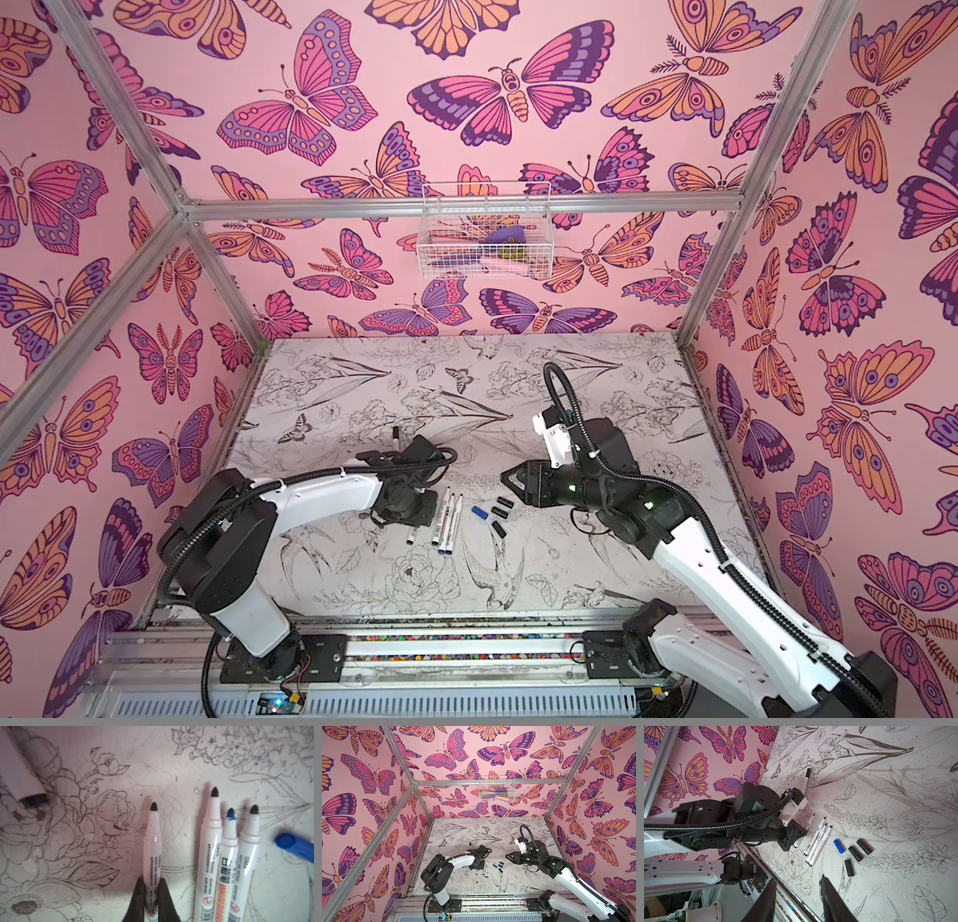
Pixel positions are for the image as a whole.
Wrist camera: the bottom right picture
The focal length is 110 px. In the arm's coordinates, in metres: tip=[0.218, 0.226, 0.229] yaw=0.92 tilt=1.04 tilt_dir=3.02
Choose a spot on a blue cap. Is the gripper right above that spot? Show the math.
Blue cap: pixel (839, 846)
Spot straight below the gripper: (859, 873)
Error right in the picture ≈ -0.033 m
Error up in the picture ≈ 0.059 m
Picture right, in the arm's axes = (cos(yaw), sin(yaw)) = (cos(0.92), sin(0.92)) = (0.606, 0.796)
Picture up, in the arm's axes = (-sin(yaw), cos(yaw)) = (-0.796, 0.606)
Move = error right × picture right + error up × picture up = -0.033 × (0.606, 0.796) + 0.059 × (-0.796, 0.606) = (-0.067, 0.009) m
Target = tip + move = (0.218, 0.226) + (-0.067, 0.009) = (0.151, 0.235) m
Distance to move = √((-0.067)² + 0.009²) = 0.068 m
Lined up (within 0.02 m)? 0.068 ≥ 0.02, so no
